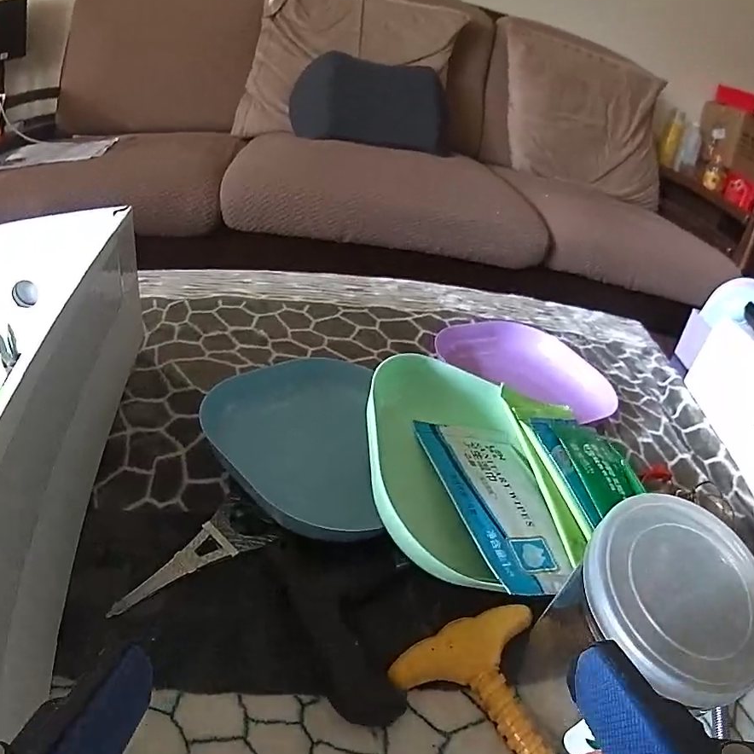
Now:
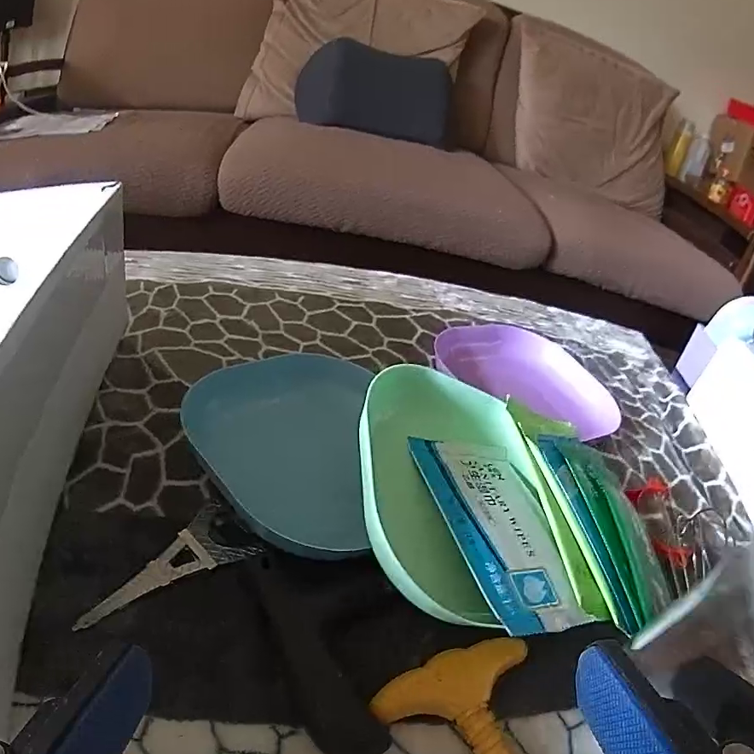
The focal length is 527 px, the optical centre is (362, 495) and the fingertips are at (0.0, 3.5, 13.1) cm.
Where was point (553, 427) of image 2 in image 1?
[549, 411]
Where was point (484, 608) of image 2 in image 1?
[485, 571]
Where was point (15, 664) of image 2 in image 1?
[53, 652]
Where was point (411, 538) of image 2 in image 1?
[417, 509]
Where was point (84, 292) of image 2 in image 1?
[102, 310]
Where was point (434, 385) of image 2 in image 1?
[435, 373]
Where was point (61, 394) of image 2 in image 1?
[86, 405]
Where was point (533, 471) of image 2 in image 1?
[527, 449]
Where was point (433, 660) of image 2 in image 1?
[444, 629]
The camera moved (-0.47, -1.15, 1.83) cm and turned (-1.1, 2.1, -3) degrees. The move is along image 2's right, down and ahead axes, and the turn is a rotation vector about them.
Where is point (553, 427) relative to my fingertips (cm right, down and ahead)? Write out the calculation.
Same point in image 1: (549, 411)
Lens distortion: too large to triangulate
Depth by eye ~ 27.7 cm
Right of the camera ~ 10.6 cm
Down from the camera ~ -3.8 cm
Offset = (right, down, depth) - fingertips = (10.6, -3.8, 27.7) - (0.0, 3.5, 13.1) = (10.6, -7.3, 14.6) cm
Between the fingers? no
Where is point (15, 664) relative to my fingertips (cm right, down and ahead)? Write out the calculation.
Same point in image 1: (53, 652)
Lens distortion: too large to triangulate
Depth by eye ~ 16.0 cm
Right of the camera ~ -13.1 cm
Down from the camera ~ 6.4 cm
Offset = (right, down, depth) - fingertips = (-13.1, 6.4, 16.0) - (0.0, 3.5, 13.1) = (-13.1, 2.9, 2.9) cm
Between the fingers? no
